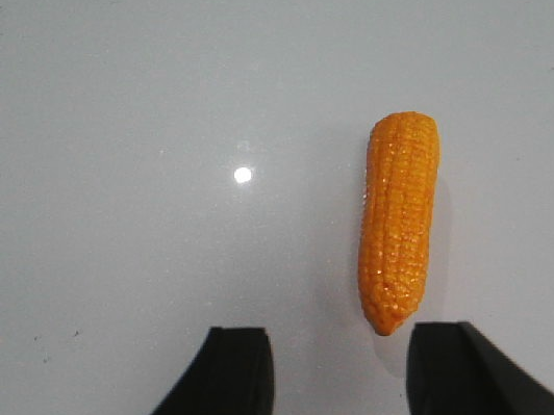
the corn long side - 13.2 centimetres.
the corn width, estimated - 3.7 centimetres.
